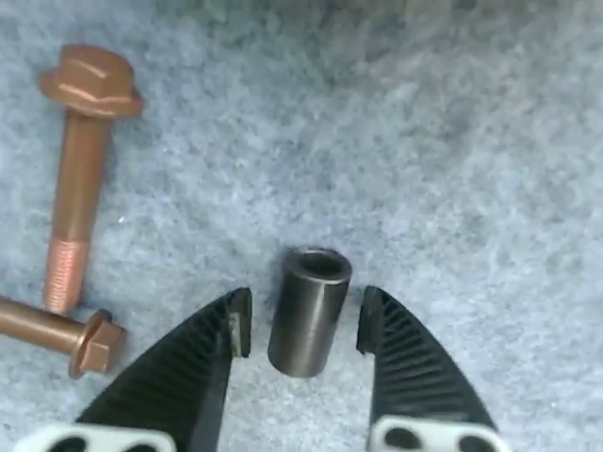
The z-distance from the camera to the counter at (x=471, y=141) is 10.4 centimeters.
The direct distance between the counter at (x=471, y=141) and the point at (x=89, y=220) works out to 9.7 centimeters.
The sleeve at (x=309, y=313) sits 10.6 centimeters from the camera.
